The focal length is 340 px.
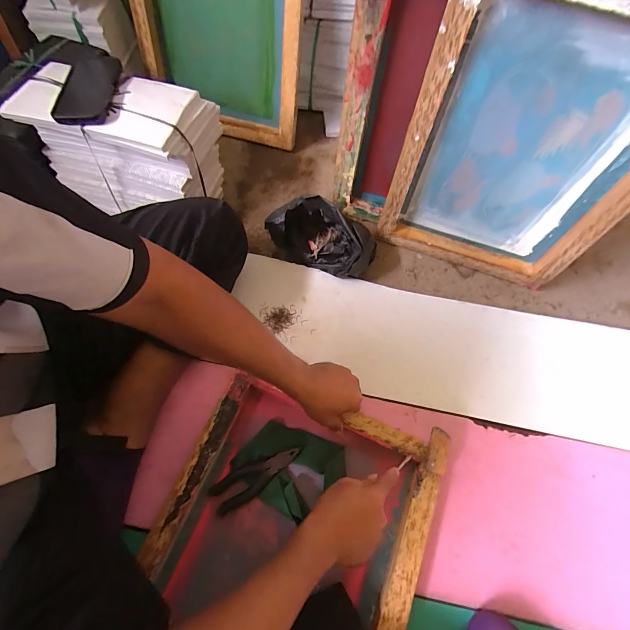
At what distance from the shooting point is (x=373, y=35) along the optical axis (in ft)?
1.536

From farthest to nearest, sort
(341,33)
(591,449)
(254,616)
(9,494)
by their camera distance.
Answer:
(341,33) > (591,449) > (254,616) > (9,494)

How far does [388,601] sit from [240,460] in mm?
285

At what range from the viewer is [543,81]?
1.477 ft

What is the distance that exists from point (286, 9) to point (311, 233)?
42.1cm

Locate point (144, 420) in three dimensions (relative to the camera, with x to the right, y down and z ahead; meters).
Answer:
(-0.260, 0.162, 0.514)

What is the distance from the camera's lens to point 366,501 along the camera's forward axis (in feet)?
1.432

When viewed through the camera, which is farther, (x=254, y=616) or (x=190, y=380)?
(x=190, y=380)

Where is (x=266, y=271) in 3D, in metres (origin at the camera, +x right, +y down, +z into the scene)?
(-0.099, -0.090, 0.694)

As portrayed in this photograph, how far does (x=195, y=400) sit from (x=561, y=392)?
2.163 ft

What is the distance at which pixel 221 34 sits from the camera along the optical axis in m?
0.762

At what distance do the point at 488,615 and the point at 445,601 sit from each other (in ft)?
0.184

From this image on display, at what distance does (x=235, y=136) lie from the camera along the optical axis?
2.711ft

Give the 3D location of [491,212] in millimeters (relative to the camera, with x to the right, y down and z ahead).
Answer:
(336, -195, 641)

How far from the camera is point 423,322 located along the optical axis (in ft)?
2.194

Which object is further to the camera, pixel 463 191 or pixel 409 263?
pixel 409 263

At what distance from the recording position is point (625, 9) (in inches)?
13.95

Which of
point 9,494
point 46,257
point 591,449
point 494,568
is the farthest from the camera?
point 591,449

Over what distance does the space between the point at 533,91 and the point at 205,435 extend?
69.2 cm

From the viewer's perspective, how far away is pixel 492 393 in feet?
2.006

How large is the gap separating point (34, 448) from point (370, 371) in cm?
48.4

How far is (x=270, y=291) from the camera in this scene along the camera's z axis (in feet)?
2.217

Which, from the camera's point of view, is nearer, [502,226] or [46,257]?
[46,257]
